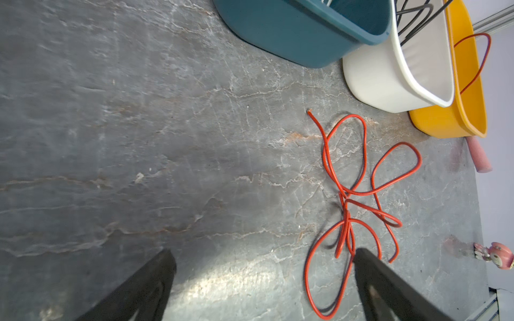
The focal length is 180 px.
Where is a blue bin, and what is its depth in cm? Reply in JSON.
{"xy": [309, 32], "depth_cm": 13.5}
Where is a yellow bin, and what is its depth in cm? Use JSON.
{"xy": [457, 121], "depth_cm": 26.5}
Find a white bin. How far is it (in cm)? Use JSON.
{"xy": [399, 79], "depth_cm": 17.9}
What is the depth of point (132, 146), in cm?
11.1
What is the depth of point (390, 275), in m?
0.073
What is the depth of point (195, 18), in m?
0.139
